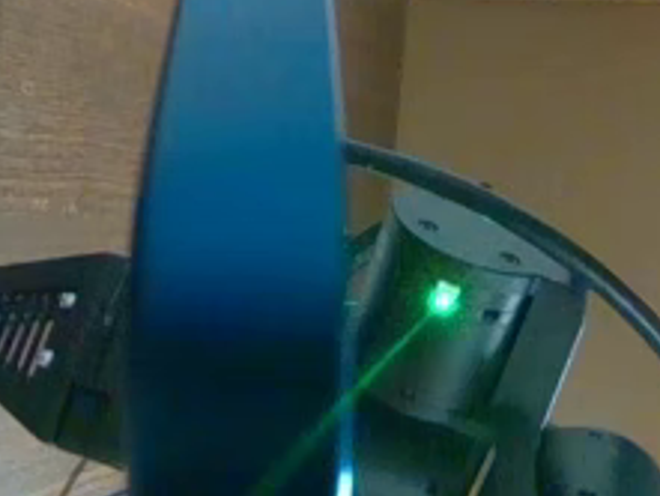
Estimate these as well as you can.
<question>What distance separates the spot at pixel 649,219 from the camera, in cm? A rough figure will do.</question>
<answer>98 cm.</answer>
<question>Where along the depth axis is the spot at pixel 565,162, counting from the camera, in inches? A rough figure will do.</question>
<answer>40 in.</answer>
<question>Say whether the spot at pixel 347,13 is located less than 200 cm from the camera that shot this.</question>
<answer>Yes.</answer>
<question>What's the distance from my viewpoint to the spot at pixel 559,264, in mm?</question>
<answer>299 mm.</answer>
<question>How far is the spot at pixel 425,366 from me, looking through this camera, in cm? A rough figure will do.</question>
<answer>31 cm.</answer>
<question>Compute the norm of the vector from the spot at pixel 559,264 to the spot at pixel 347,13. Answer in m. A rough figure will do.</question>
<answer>0.59 m.</answer>
